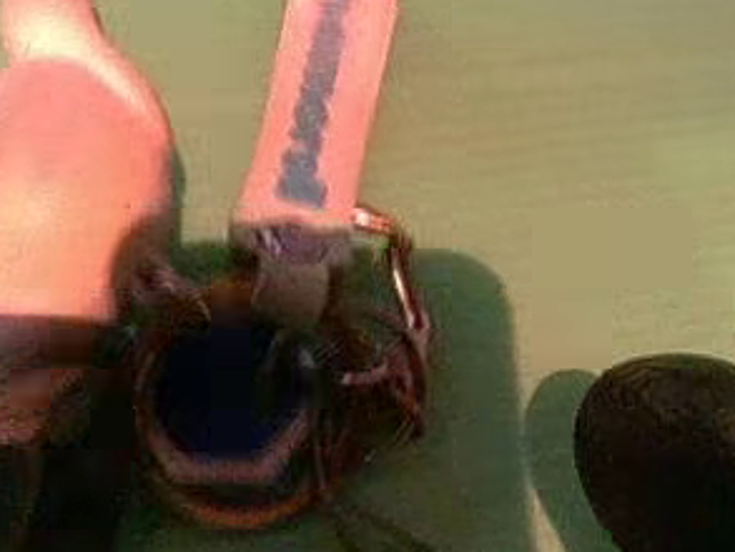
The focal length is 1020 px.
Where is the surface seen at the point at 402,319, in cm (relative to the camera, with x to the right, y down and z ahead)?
(0.4, 0.5, 12.1)

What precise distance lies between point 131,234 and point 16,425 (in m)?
0.025

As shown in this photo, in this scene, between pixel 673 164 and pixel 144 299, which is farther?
pixel 673 164

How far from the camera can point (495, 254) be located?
130 mm

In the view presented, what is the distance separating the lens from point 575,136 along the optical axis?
5.51 inches

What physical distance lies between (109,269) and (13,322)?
11 mm

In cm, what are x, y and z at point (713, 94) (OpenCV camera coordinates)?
(4.9, -2.6, 15.0)

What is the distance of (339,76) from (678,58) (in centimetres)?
5.8

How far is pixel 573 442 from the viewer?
0.124 metres

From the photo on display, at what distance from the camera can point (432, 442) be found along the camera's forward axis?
4.67 inches

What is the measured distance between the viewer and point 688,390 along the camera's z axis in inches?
3.56

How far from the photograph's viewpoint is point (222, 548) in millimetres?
108

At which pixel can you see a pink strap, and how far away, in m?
[324, 53], 0.119 m

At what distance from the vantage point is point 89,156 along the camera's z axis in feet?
0.323

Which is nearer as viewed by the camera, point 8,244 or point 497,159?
point 8,244

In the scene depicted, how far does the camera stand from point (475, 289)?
0.127 metres

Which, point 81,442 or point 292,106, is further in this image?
point 292,106

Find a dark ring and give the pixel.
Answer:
(227, 395)
